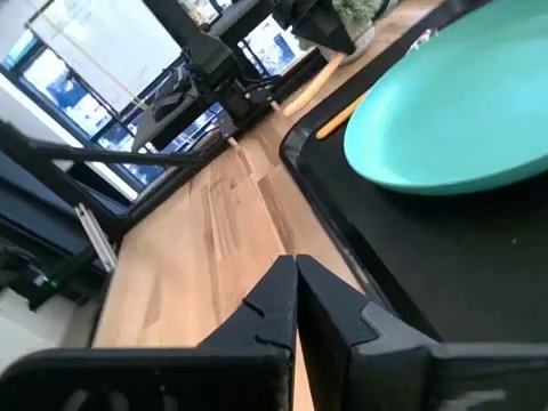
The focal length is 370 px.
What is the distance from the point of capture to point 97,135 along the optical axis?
11.510 ft

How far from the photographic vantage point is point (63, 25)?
118.08 inches

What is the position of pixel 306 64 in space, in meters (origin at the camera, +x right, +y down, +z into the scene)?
(0.063, -0.276, 0.726)

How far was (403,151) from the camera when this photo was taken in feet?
1.178

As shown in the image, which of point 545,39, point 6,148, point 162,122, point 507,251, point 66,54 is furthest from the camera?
point 66,54

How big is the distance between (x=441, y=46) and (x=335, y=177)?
184 mm

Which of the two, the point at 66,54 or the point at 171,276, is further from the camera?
the point at 66,54

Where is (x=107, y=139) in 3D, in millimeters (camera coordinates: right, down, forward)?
(-1618, -639, 3548)

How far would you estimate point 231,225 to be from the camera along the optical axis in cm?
50.4

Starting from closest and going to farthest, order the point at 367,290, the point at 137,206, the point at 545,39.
the point at 367,290, the point at 545,39, the point at 137,206

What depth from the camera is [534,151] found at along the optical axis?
26.4cm

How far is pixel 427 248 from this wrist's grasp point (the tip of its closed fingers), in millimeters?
198

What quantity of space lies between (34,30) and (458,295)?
3.764m

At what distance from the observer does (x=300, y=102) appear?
659mm

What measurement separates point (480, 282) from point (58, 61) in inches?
147.54

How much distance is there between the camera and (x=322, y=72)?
26.88 inches

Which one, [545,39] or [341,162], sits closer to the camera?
[545,39]

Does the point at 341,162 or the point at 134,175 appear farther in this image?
the point at 134,175

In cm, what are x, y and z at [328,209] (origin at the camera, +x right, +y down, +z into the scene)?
(5.5, 0.4, 38.3)

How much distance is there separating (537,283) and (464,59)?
0.895 ft

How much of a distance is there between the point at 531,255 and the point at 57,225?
3.143 meters

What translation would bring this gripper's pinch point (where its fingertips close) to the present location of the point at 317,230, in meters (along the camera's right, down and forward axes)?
(0.037, 0.006, 0.268)

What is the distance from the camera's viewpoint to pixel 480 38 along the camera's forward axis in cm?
38.9

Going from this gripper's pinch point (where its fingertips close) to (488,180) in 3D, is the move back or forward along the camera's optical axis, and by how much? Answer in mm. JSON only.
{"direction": "forward", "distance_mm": 132}

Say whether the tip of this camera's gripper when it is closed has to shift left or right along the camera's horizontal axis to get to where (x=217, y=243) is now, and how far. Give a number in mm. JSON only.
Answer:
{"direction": "left", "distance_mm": 83}

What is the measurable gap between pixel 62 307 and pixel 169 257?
10.940 feet

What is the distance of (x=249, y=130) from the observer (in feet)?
2.392
